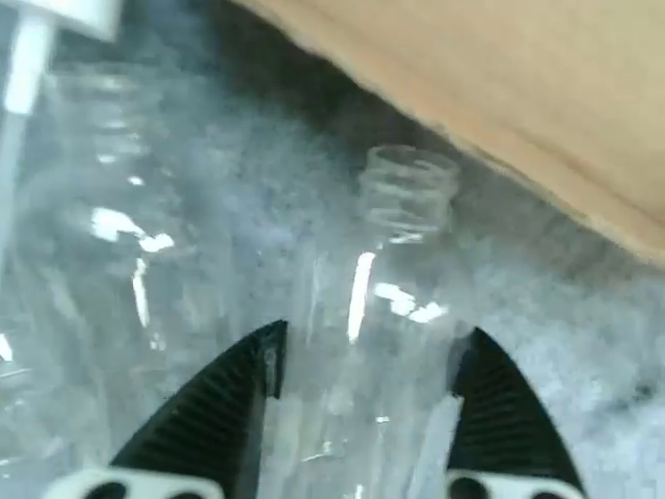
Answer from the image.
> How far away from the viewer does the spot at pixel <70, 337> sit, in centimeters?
The camera is 13.0 cm from the spot at pixel <70, 337>.
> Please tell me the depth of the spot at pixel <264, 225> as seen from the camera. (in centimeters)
Roughly 11.7 cm from the viewpoint.
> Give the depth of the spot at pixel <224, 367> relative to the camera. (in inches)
I'd estimate 4.1 in.
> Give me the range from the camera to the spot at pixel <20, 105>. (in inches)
Close to 4.0 in.
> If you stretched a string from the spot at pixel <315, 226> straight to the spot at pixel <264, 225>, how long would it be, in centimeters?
Roughly 1.3 cm.
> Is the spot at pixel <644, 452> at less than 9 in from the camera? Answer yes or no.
Yes.
